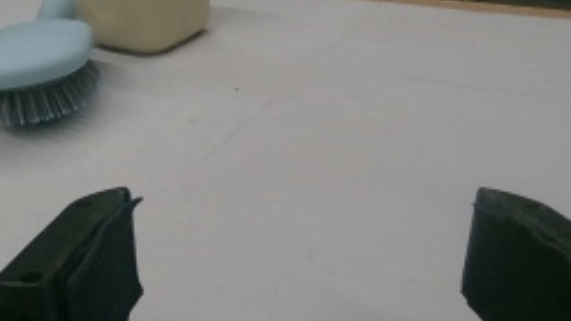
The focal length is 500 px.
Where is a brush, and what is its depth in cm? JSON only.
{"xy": [28, 68], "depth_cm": 24.7}
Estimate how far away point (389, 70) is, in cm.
32.5
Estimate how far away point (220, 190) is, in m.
0.229
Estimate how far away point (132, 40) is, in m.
0.355
